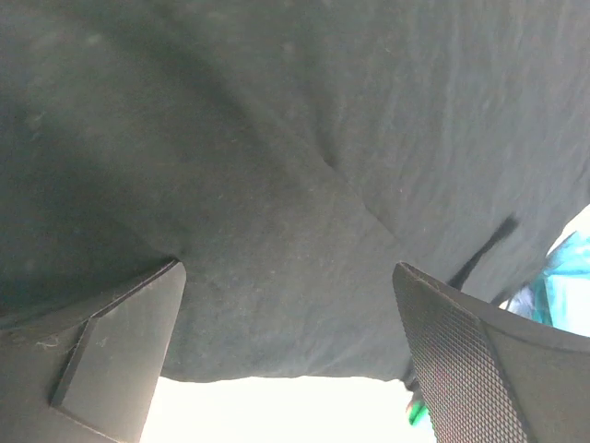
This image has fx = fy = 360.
whats the distance to the black cloth at (291, 147) from the gripper fingers
Give it in cm. Digits only. -> 5.0
